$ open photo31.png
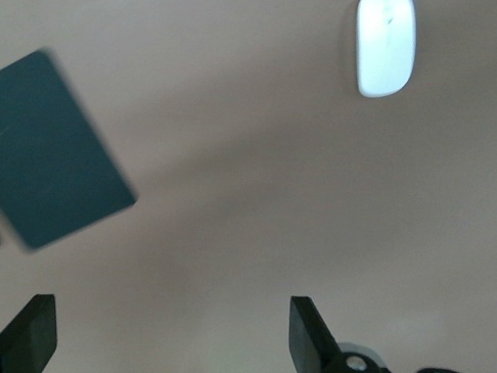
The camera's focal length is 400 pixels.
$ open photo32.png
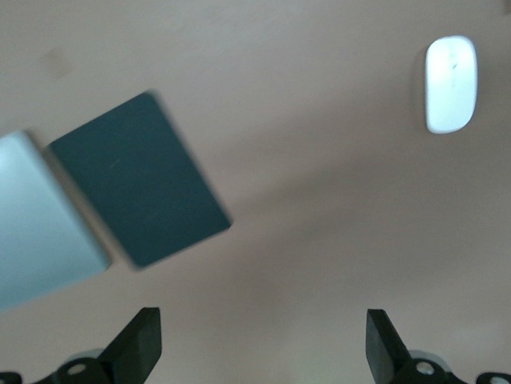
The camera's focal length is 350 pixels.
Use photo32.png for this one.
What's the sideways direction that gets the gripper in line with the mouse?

Right

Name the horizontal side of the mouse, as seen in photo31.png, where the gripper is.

Left

